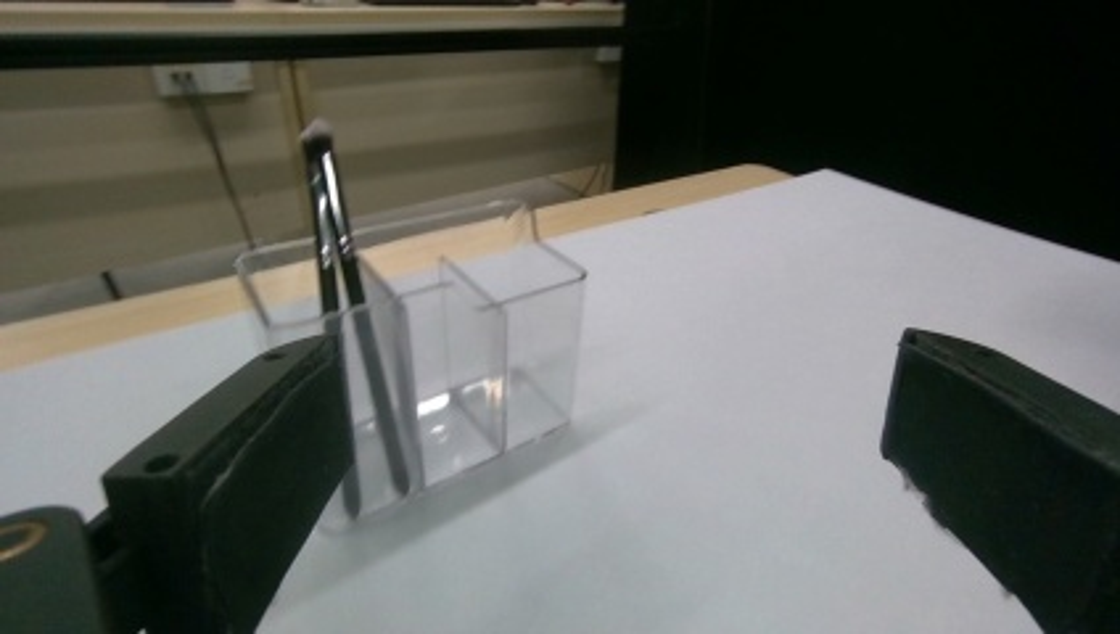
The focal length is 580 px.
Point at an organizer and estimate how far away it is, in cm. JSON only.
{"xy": [463, 323], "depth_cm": 21.7}
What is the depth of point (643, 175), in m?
1.542
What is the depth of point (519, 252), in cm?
27.9
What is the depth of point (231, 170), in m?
1.260
